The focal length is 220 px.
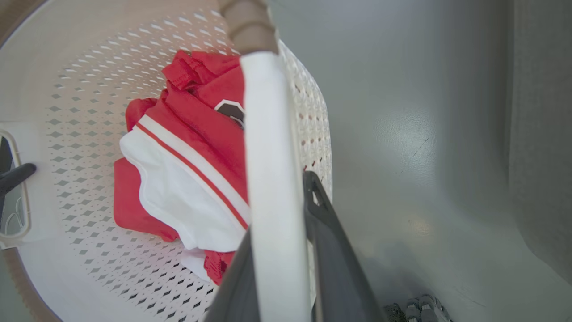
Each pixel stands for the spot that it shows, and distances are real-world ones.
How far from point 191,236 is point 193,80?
129 mm

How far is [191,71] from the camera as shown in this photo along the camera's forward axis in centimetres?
17.1

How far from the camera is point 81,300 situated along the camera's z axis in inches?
6.85

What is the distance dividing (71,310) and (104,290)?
0.03m

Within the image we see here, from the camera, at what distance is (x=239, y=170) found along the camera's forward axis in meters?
0.16

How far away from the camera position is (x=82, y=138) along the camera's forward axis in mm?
216

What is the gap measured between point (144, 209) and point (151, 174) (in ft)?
0.17

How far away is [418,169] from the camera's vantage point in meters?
0.18

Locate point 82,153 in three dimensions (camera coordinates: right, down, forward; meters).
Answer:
(-0.210, -0.007, 0.218)

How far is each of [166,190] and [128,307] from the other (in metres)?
0.11

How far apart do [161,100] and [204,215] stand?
104 millimetres

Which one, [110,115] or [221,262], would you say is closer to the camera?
[221,262]

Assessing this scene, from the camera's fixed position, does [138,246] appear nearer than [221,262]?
No

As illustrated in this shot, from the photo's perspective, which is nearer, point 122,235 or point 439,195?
point 439,195

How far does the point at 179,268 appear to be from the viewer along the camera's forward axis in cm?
21.5

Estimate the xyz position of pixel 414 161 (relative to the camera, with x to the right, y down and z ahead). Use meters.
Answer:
(0.107, 0.001, 0.181)

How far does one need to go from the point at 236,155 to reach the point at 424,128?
152 mm

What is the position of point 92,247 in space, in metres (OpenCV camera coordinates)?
(-0.201, 0.091, 0.217)

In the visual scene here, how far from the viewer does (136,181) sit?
0.21 metres

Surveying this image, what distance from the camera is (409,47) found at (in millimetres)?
173

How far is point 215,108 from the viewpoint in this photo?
0.17 metres
